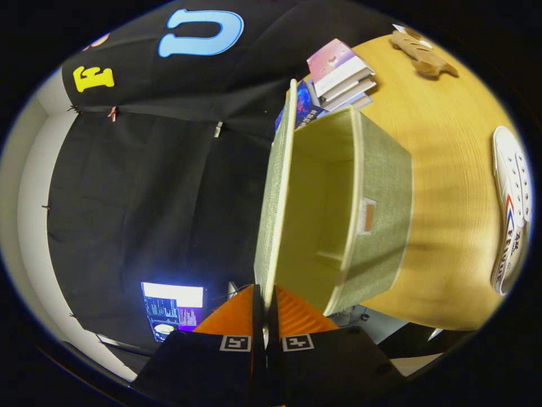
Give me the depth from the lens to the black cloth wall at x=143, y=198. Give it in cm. I'd estimate 83.4 centimetres.
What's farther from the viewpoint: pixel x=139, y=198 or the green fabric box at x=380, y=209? pixel x=139, y=198
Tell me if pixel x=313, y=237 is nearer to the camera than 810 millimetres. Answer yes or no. Yes
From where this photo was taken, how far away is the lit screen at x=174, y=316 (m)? I'd say 0.718 metres.
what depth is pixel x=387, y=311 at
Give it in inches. Maybe 9.1 inches.
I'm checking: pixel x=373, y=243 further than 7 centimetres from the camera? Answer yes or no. Yes
